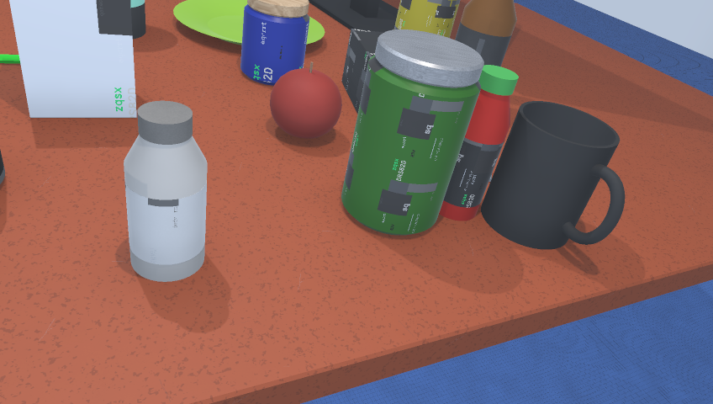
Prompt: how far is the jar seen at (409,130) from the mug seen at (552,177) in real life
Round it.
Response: I get 0.13 m.

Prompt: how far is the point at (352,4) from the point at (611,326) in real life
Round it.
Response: I get 1.02 m.

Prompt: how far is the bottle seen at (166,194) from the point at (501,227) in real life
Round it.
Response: I get 0.29 m.

